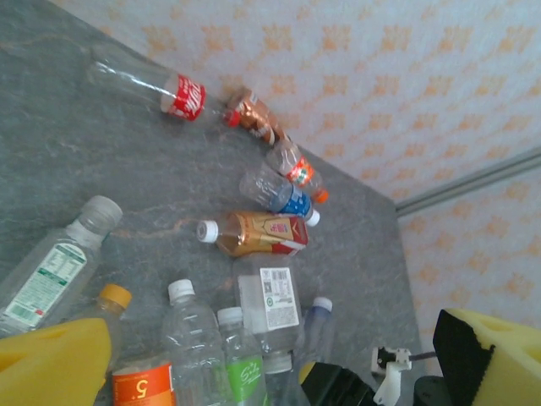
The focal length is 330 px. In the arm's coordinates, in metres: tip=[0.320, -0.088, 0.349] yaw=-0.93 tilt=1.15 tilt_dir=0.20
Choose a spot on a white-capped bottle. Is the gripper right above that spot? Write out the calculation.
White-capped bottle: pixel (190, 333)
Going straight down, the gripper lands at: (31, 372)
Offset right in the picture: about 0.134 m
Offset up in the picture: about 0.042 m
Picture right, in the arm's axes = (cos(yaw), sin(yaw)) = (cos(-0.93), sin(-0.93)) = (0.598, -0.802)
Picture up, in the arm's axes = (-sin(yaw), cos(yaw)) = (0.802, 0.598)
Move = offset right * picture right + offset up * picture up = 0.134 * (0.598, -0.802) + 0.042 * (0.802, 0.598) = (0.114, -0.082) m
New position = tip + move = (0.320, -0.088) + (0.114, -0.082) = (0.434, -0.170) m
Length of the move = sqrt(0.114^2 + (-0.082)^2) = 0.140 m
Lined up (within 0.02 m)? 0.140 >= 0.02, so no
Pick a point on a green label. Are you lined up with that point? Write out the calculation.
Green label: pixel (245, 372)
Going straight down, the gripper lands at: (31, 372)
Offset right in the picture: about 0.208 m
Offset up in the picture: about 0.005 m
Picture right, in the arm's axes = (cos(yaw), sin(yaw)) = (cos(-0.93), sin(-0.93)) = (0.598, -0.802)
Picture up, in the arm's axes = (-sin(yaw), cos(yaw)) = (0.802, 0.598)
Move = offset right * picture right + offset up * picture up = 0.208 * (0.598, -0.802) + 0.005 * (0.802, 0.598) = (0.128, -0.164) m
New position = tip + move = (0.320, -0.088) + (0.128, -0.164) = (0.448, -0.252) m
Length of the move = sqrt(0.128^2 + (-0.164)^2) = 0.208 m
Lined up (within 0.02 m)? 0.208 >= 0.02, so no
